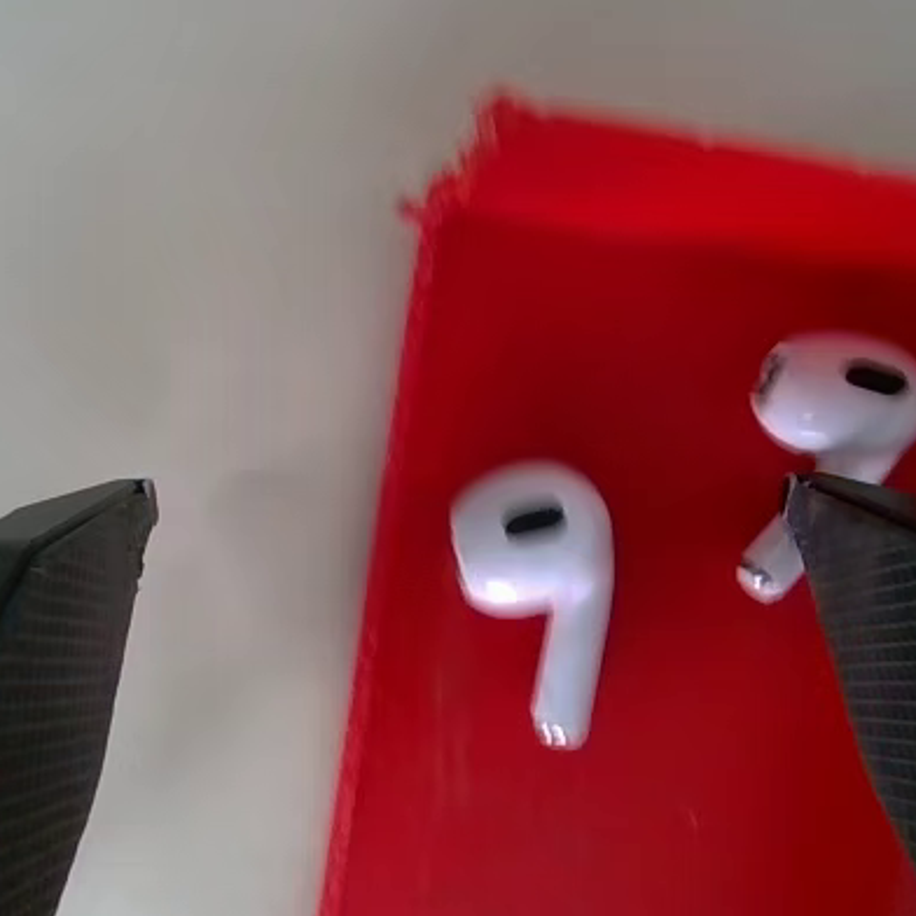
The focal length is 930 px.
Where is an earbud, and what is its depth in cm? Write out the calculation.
Location: (531, 536)
Edges: (521, 463), (561, 746)
Span in pixels = sqrt((561 - 521)^2 + (746 - 463)^2) = 286 px
True span: about 3.4 cm
Distance from the camera = focal length * true span / span in pixels = 930 * 3.4 / 286 = 11.1 cm
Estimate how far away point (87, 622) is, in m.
0.082
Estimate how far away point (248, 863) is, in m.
0.108
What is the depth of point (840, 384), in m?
0.105
